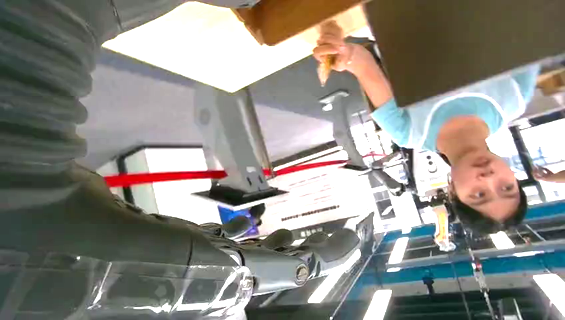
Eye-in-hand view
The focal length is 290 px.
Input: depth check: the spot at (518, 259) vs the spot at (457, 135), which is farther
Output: The spot at (518, 259)
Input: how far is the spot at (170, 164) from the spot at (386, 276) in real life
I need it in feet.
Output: 11.6 feet
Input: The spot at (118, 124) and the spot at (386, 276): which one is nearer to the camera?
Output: The spot at (118, 124)
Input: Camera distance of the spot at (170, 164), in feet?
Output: 11.7 feet
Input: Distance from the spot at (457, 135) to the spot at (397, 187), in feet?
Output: 4.8 feet
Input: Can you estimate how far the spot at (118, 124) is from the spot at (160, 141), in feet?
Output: 2.5 feet
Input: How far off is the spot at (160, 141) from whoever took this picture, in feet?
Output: 11.1 feet
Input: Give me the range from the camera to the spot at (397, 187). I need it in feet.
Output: 7.1 feet
